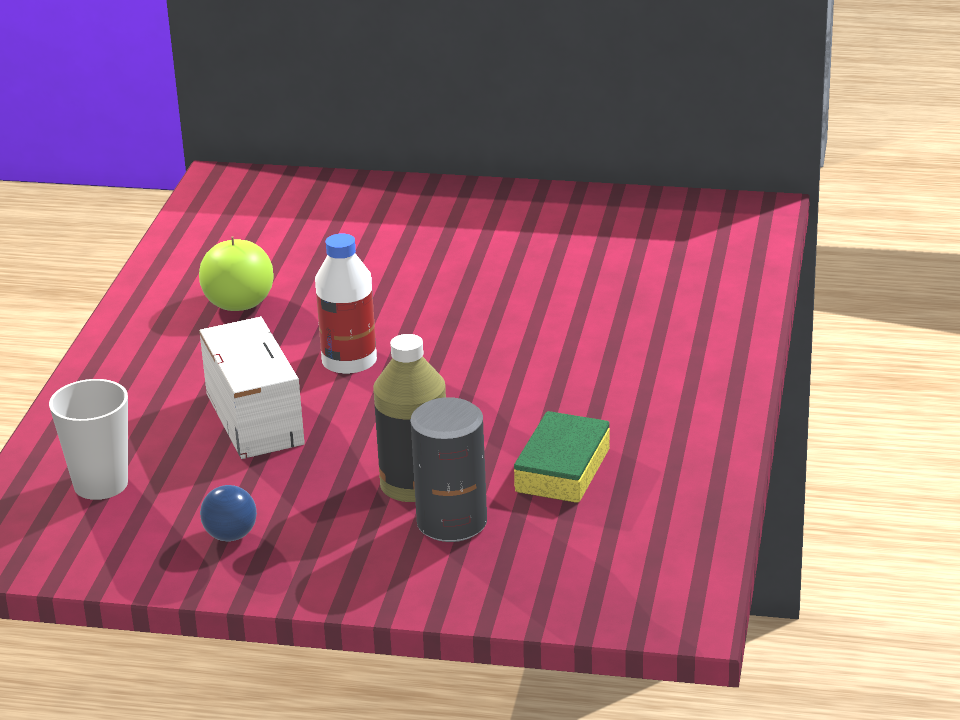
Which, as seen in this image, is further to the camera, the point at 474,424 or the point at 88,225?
the point at 88,225

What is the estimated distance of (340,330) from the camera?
2358 mm

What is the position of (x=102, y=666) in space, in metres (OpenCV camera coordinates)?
(-0.492, 0.400, 2.984)

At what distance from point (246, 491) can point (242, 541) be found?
4.7 centimetres

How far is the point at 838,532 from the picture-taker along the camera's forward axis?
10.433 ft

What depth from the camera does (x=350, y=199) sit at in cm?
272.3

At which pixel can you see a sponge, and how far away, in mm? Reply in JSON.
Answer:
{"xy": [562, 456], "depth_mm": 2179}

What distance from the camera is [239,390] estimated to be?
7.268ft

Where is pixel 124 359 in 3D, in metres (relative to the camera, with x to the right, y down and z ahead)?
(-0.377, -0.001, 2.425)

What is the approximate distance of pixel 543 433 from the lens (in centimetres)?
221.5

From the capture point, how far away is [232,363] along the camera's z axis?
2259 millimetres

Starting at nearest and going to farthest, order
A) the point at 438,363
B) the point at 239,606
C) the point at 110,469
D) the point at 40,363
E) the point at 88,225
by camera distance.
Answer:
1. the point at 239,606
2. the point at 110,469
3. the point at 438,363
4. the point at 40,363
5. the point at 88,225

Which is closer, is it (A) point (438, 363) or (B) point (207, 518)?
(B) point (207, 518)

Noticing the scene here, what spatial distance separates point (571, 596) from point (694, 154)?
810mm

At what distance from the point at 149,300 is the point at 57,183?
5.669 ft

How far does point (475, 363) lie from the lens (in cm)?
239.2

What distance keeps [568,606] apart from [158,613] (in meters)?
0.368

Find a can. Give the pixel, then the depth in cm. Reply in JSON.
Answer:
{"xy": [449, 469], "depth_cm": 207.5}

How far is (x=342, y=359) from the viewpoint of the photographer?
237.6 centimetres
